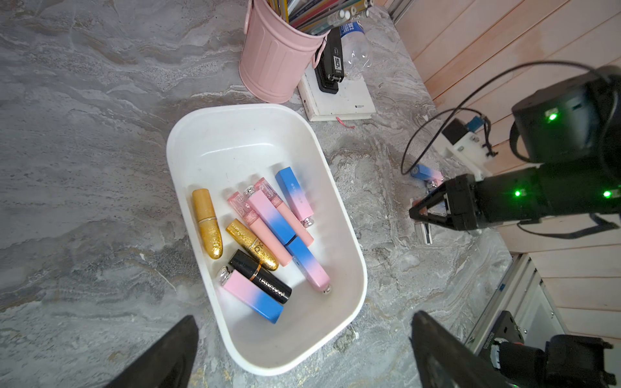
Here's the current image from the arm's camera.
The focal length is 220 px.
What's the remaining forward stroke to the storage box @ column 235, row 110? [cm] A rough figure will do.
In the pointing direction, the distance still to close between the jaws and the storage box @ column 235, row 110 is 19 centimeters.
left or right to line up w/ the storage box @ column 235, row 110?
To center on the storage box @ column 235, row 110, the arm must translate left.
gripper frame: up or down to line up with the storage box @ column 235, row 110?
In the tool frame, pointing straight at the storage box @ column 235, row 110 requires the gripper to move up.
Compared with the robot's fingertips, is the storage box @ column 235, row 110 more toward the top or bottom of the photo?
The storage box @ column 235, row 110 is nearer the top of the photo than the robot's fingertips.
